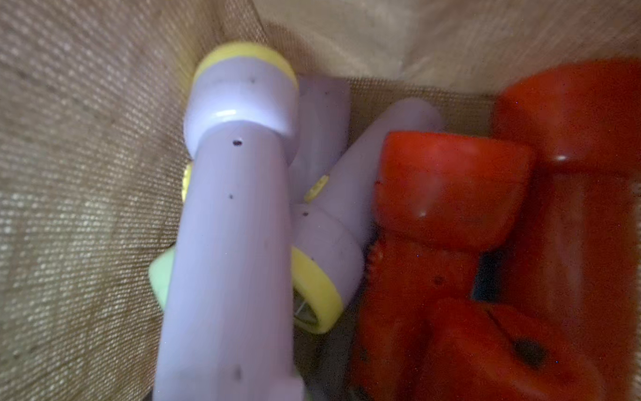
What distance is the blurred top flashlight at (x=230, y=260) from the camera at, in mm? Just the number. 75
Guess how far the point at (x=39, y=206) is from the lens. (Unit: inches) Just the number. 2.9
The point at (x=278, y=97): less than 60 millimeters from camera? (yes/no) No
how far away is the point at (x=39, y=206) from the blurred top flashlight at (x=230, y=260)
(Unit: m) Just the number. 0.056
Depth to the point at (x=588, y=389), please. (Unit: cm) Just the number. 8.0
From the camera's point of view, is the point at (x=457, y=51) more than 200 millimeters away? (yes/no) No
